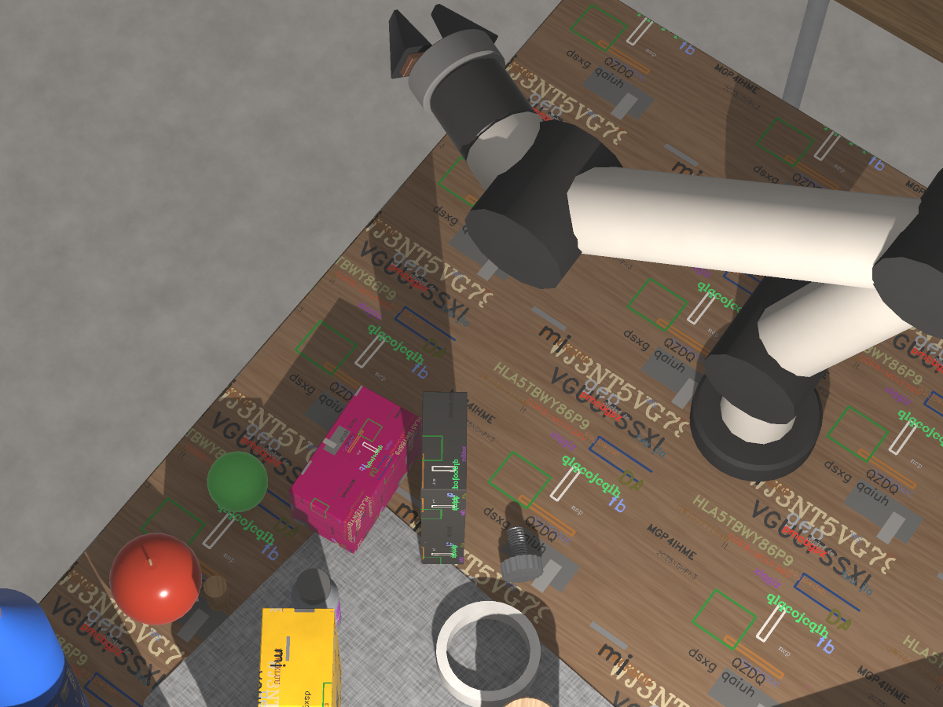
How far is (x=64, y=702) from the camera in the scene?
1874 millimetres

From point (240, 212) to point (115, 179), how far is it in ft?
0.646

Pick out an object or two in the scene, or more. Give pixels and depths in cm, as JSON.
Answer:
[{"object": "ball", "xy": [237, 481], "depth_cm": 203.3}, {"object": "box", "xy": [356, 469], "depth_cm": 201.9}]

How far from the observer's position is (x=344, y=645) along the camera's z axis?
202.1 cm

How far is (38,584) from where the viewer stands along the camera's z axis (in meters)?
3.025

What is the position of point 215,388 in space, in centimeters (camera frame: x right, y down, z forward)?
(-36.6, 5.0, 315.7)

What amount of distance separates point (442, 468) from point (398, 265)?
353 millimetres

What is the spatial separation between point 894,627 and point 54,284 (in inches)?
62.60

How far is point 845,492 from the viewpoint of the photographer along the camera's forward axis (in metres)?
2.098

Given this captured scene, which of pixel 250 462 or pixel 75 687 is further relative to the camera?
pixel 250 462

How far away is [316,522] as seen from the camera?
2.042 metres

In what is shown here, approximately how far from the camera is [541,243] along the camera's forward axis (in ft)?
5.739

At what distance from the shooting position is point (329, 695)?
182.0cm

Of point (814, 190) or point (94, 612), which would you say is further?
point (94, 612)

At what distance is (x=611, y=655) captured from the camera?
6.641ft

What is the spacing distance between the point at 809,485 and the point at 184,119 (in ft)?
5.051

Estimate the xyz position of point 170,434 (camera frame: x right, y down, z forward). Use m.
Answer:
(-0.426, 0.115, 3.125)
